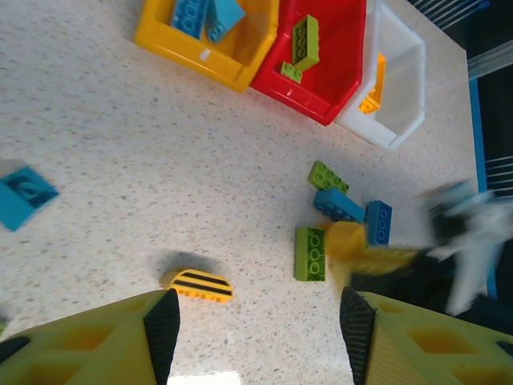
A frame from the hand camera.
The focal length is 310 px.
<question>Would the green brick seen at (310, 258) go between two walls 8.6 cm apart?</question>
<answer>Yes.</answer>
<question>Can you estimate how wide the blue brick seen at (330, 200) actually is? Tell me briefly.</question>
<answer>Somewhere near 3.7 cm.</answer>
<question>What's the straight distance from the yellow bin seen at (232, 60) over to the white bin seen at (399, 116)? Tell me briefly.</question>
<answer>Approximately 29.0 cm.</answer>
<question>Tell which is farther away: the green brick seen at (310, 258) or the white bin seen at (399, 116). Tell me briefly.</question>
<answer>The white bin sits farther back.</answer>
<question>What is the real-world size of the green brick seen at (310, 258) at its longest? Tell me briefly.</question>
<answer>Best guess, 6.2 cm.</answer>
<question>What is the maximum extent of the blue brick seen at (330, 200)? Tell me briefly.</question>
<answer>I'd put the blue brick seen at (330, 200) at 6.6 cm.</answer>
<question>Determine whether the yellow bin seen at (232, 60) or the blue brick seen at (330, 200) is closer to the camera. Tell me briefly.</question>
<answer>The yellow bin, I think.</answer>
